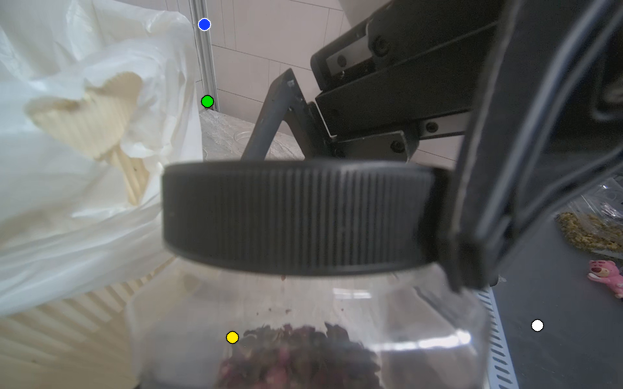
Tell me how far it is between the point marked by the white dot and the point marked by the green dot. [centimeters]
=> 98.3 cm
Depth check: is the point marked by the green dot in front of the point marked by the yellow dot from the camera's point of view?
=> no
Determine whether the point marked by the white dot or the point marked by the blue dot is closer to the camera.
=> the point marked by the white dot
